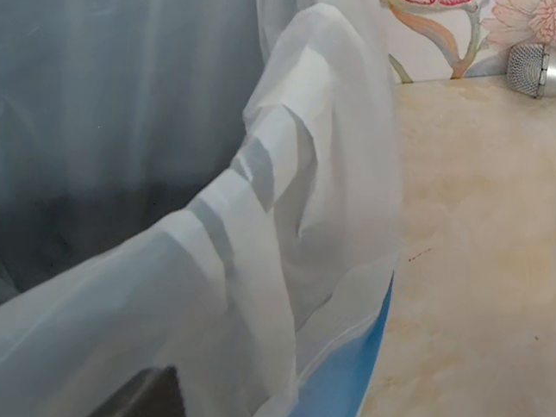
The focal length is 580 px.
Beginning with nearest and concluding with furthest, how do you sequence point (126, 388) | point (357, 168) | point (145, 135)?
point (126, 388) < point (357, 168) < point (145, 135)

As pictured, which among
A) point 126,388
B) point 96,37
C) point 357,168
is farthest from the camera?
point 96,37

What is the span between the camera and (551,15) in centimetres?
45.8

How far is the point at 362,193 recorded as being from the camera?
21.7 centimetres

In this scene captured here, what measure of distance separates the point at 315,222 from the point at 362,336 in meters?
0.058

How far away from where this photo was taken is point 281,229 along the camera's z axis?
19.7 centimetres

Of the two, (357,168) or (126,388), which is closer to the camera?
(126,388)

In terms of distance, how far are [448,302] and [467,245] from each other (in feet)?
0.144

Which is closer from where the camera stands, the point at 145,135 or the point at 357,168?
the point at 357,168

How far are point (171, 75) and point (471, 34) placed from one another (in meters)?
0.285

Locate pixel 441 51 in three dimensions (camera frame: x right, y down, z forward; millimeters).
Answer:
(144, -131, 505)

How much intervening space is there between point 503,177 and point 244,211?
1.142 ft

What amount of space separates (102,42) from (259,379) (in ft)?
0.611

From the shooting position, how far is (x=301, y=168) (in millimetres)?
178

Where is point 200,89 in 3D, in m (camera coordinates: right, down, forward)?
(-0.038, -0.059, 0.322)

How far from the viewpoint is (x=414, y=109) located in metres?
0.516

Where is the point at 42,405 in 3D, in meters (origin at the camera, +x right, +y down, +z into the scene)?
(-0.046, 0.036, 0.155)

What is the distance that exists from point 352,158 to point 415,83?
35.7 cm

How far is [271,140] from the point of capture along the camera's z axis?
16.2 cm

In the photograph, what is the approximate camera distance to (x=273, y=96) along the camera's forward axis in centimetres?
17.0

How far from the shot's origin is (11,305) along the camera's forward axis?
146mm

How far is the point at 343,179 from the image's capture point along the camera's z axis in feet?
0.691
